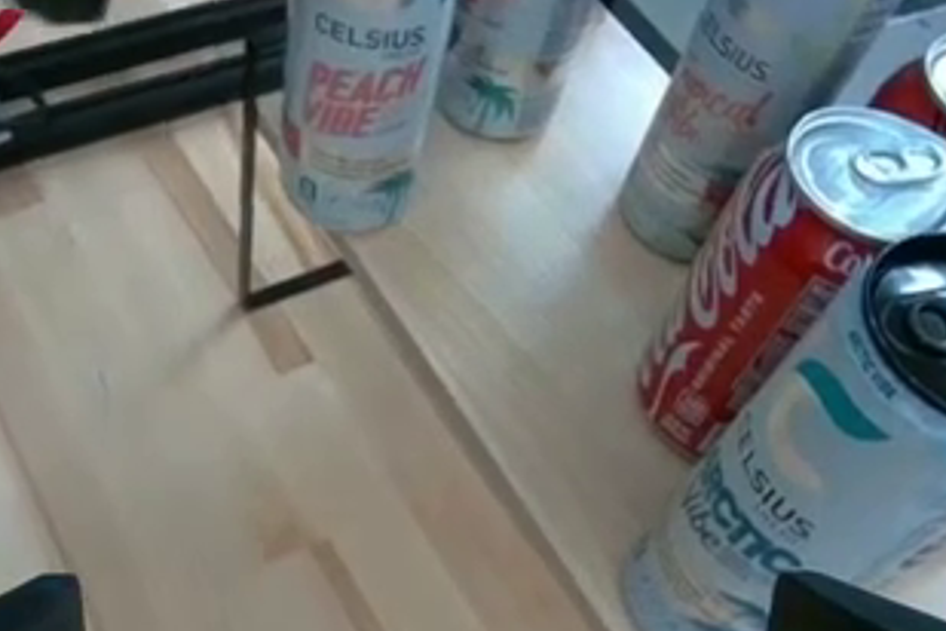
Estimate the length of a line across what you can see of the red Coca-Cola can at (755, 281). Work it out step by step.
Physical size ≈ 12.3 cm
Opposite edges: (637, 383), (930, 132)
Size in pixels = √((930 - 637)² + (383 - 132)²) = 386 px
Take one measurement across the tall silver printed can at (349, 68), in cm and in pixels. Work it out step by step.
Physical size ≈ 5.5 cm
Opposite edges: (288, 64), (438, 74)
Size in pixels = √((438 - 288)² + (74 - 64)²) = 150 px
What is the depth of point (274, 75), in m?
0.646
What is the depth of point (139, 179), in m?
0.607
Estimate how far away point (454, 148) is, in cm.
44.0
